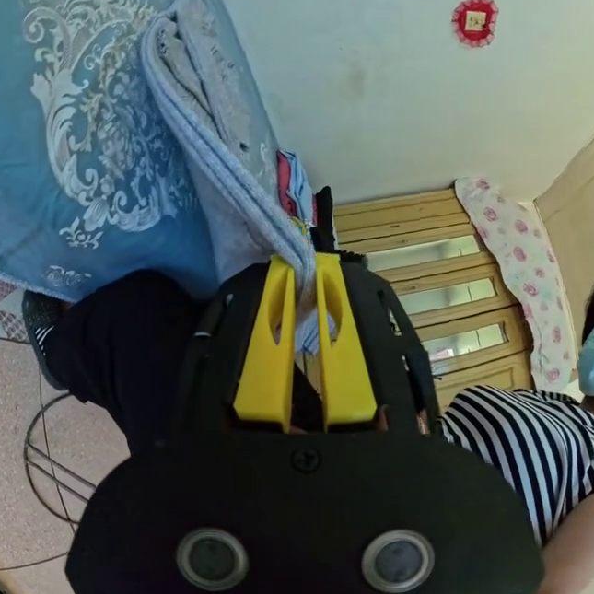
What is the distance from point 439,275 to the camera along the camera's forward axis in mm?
1624

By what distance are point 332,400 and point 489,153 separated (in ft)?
6.813

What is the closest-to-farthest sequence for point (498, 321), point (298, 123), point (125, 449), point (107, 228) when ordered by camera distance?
1. point (107, 228)
2. point (125, 449)
3. point (298, 123)
4. point (498, 321)

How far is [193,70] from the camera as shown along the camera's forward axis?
0.333 metres

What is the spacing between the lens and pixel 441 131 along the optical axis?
1.142 m

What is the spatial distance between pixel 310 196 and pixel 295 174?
15.4cm

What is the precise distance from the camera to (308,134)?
115.5 cm

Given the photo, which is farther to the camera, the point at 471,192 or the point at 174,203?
the point at 471,192

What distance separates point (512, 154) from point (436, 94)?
99.1 centimetres

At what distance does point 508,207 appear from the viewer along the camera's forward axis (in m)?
1.524

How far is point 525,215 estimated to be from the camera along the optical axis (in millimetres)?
1496

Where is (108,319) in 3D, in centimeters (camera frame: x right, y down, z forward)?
(-22.2, 3.2, 25.9)

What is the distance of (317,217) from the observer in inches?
56.27

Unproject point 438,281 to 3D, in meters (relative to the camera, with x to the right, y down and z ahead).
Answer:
(0.977, -0.088, 1.620)

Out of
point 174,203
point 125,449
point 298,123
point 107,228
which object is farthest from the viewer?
point 298,123

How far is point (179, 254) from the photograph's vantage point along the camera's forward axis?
0.327 metres

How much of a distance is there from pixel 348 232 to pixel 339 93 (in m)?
1.002

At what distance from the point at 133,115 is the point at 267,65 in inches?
34.07

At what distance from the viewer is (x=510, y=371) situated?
4.632 feet

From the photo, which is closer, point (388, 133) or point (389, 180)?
point (388, 133)

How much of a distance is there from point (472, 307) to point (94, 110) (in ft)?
6.578

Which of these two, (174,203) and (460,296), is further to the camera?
(460,296)

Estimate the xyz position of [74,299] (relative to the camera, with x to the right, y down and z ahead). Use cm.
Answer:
(-38.3, 1.8, 34.8)
